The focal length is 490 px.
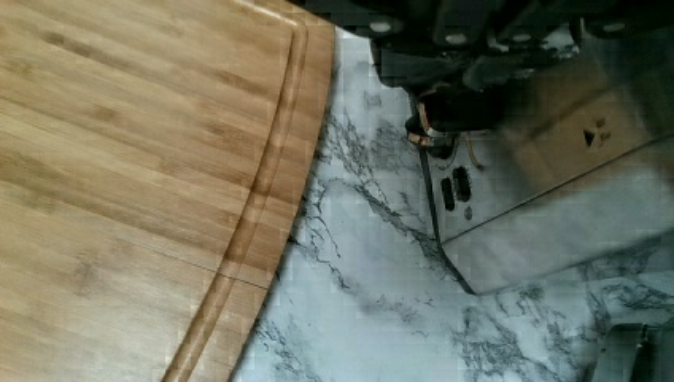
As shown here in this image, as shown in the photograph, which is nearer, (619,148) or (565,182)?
(619,148)

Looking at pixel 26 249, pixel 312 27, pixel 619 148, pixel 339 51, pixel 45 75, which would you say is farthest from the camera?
pixel 339 51

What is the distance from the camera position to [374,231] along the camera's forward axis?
0.28m

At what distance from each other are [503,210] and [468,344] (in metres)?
0.10

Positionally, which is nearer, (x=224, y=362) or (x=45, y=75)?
(x=224, y=362)

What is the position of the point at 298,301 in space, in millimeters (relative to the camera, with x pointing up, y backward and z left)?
(-60, -255, 24)

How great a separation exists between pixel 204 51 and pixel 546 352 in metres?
0.25

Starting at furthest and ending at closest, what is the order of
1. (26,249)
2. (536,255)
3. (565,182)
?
(26,249) > (536,255) > (565,182)

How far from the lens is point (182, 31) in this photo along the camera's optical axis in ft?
0.89

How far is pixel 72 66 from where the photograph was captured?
0.25 meters

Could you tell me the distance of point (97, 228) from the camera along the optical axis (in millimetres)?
230

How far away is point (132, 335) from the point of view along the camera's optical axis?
21.9 centimetres

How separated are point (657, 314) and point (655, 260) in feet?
0.11

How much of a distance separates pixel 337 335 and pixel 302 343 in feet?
0.06

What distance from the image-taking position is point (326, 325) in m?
0.25

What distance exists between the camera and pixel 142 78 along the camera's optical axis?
0.842 feet

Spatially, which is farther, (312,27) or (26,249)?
(312,27)

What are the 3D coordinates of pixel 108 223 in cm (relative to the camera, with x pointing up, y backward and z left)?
(-1.8, -23.2, 11.1)

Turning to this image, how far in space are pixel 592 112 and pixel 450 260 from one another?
0.12 metres

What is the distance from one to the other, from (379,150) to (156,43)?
0.447 feet

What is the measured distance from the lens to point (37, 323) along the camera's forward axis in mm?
213

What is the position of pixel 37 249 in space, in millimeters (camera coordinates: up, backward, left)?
(-29, -222, 139)

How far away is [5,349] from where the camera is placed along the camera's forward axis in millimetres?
207
